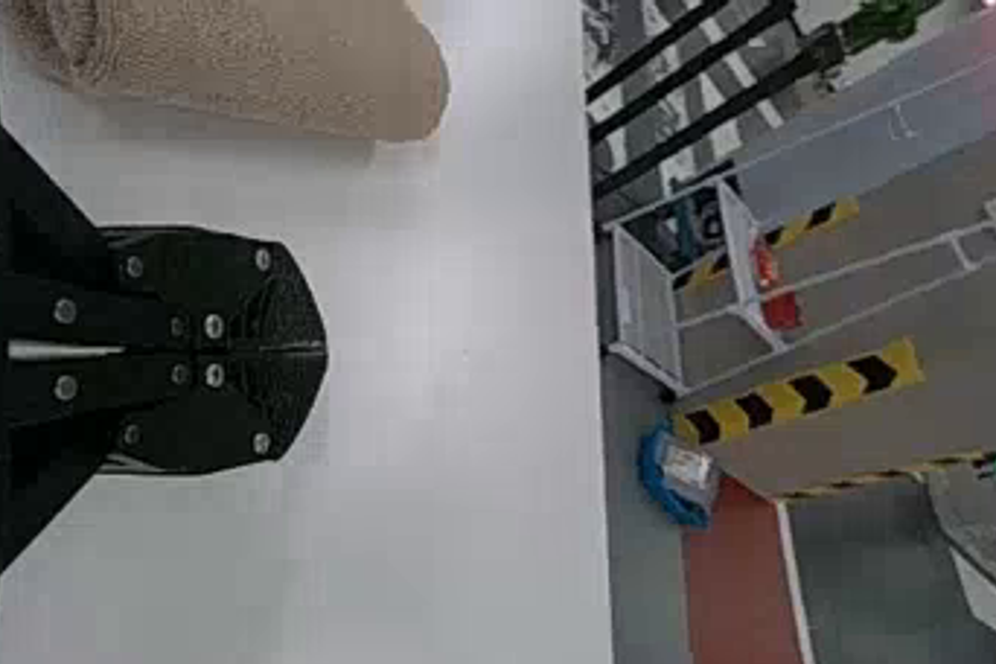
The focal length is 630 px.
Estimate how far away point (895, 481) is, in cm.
467.0
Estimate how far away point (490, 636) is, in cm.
29.3
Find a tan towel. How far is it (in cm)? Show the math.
Pixel: (327, 65)
Edges: (48, 69), (444, 69)
Size in the image = 444 − 48 = 396 px
True size ≈ 17.0 cm
Distance = focal length × true size ÷ size in the image = 630 × 17.0 ÷ 396 = 27.0 cm
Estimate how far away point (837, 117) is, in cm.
235.1
